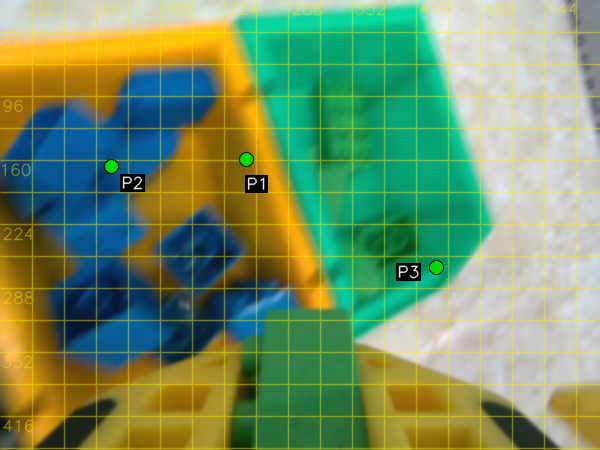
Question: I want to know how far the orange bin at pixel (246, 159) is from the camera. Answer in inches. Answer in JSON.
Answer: {"estimate_in": 6.9}

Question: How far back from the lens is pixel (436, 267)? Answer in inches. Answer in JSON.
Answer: {"estimate_in": 9.7}

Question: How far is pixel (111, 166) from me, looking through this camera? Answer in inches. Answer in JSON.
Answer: {"estimate_in": 6.9}

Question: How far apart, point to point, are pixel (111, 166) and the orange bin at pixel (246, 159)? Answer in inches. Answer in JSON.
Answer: {"estimate_in": 2.6}

